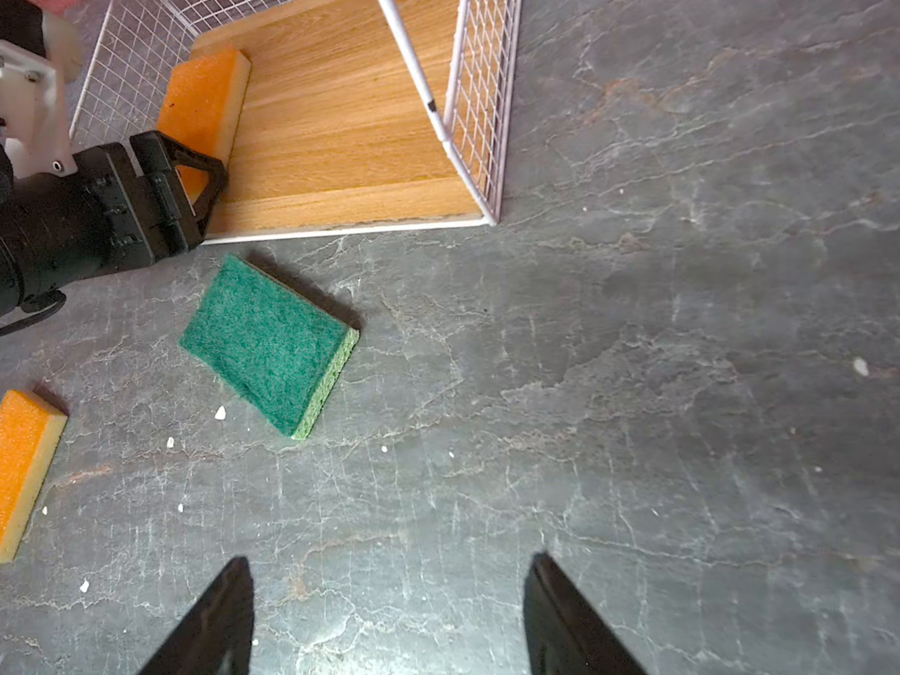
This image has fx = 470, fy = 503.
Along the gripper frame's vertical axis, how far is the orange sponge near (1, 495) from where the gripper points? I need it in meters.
0.199 m down

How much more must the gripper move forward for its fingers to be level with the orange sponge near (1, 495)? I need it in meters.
0.218 m

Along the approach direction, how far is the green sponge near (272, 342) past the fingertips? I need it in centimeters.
18.8 cm

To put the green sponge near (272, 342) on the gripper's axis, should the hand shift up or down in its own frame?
down

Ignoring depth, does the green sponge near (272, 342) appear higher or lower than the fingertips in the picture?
higher

